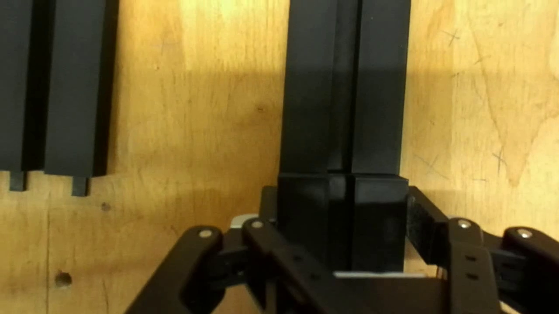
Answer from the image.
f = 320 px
The distance from the camera to the point at (332,78) is 16.9 centimetres.
The depth of the grooved black block at (377,222) is 15.0 centimetres.
A string stretched from the grooved black block at (377,222) to the point at (527,223) would measure 10.1 centimetres.
The Euclidean distance from the point at (317,189) to the point at (501,87) measures 12.6 centimetres.
The z-distance from the camera to the point at (501,87) is 18.2 centimetres.
